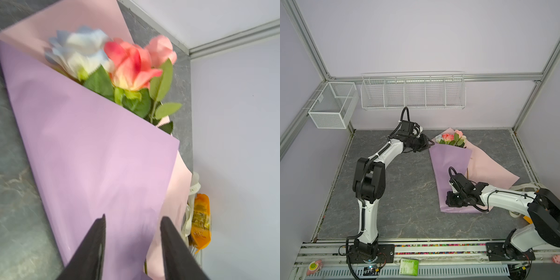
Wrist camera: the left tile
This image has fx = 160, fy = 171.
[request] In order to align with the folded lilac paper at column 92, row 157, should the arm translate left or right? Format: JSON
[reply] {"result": "left"}
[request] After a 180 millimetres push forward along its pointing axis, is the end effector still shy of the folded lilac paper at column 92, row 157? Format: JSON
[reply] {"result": false}
